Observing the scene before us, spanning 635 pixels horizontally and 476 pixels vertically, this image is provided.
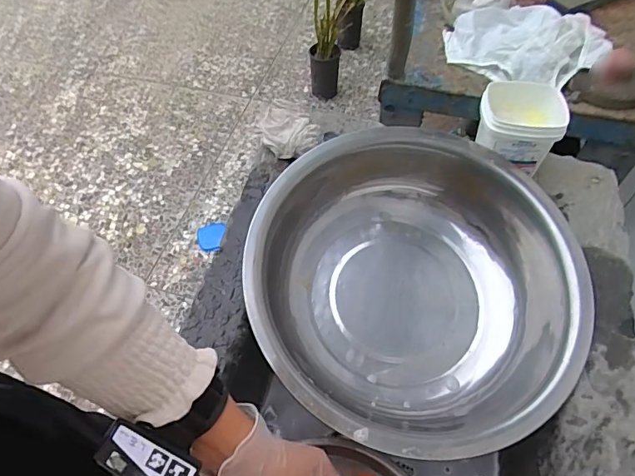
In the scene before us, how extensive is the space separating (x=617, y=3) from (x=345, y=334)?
85.6 cm

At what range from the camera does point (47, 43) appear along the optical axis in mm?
2108

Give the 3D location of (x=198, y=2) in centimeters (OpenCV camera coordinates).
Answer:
(-58.7, -115.9, 227.7)

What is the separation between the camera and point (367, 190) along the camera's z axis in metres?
0.646

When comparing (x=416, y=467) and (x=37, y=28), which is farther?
(x=37, y=28)

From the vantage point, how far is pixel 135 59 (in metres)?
2.052

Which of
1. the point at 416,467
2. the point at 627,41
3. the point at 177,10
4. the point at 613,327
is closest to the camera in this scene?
the point at 613,327

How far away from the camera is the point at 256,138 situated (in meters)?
1.775

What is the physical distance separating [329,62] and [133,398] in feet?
5.605

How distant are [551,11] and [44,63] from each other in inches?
80.51

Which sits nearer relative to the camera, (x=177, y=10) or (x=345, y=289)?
(x=345, y=289)

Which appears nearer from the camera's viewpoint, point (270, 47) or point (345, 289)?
point (345, 289)

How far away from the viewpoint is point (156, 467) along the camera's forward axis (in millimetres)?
310

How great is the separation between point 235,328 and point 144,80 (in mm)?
1769

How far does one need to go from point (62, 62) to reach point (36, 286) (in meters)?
2.163

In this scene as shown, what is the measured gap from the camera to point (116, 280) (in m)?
0.312

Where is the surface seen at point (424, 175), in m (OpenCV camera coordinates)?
(0.139, -0.082, 0.615)

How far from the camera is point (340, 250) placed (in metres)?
0.658

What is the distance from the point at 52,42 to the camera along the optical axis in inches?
83.04

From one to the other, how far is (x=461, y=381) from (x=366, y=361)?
0.116 meters

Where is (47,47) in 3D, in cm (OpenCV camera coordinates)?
(-124.7, -88.0, 209.9)

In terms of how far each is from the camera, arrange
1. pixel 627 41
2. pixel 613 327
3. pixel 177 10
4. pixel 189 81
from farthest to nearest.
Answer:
pixel 177 10 → pixel 189 81 → pixel 627 41 → pixel 613 327

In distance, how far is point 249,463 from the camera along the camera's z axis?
0.346 m
